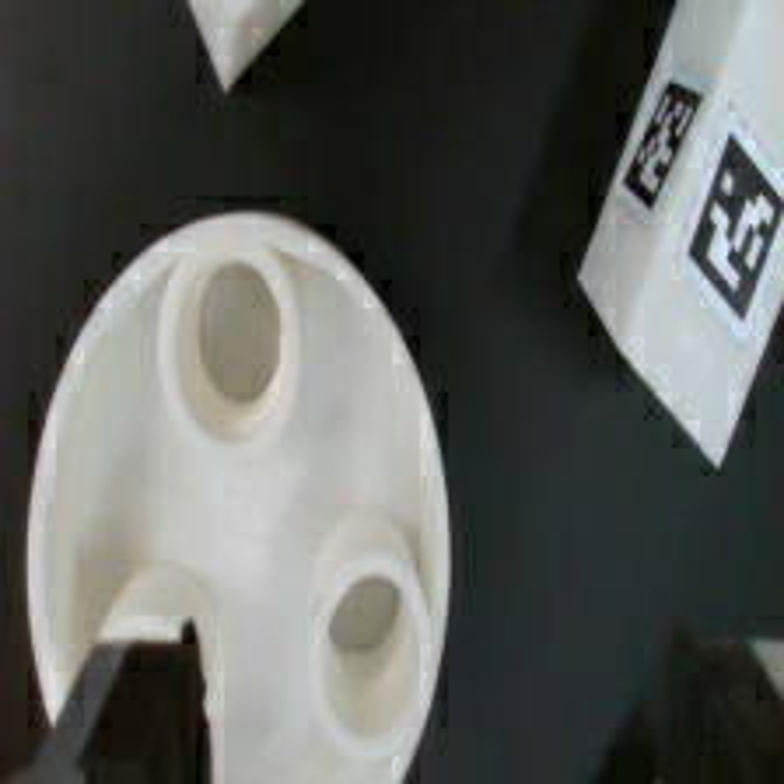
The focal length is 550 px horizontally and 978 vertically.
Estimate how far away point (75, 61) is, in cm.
14.7
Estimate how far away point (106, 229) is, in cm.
15.1
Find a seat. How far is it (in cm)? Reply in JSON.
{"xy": [229, 491], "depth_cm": 15.3}
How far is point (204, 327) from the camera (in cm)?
15.1
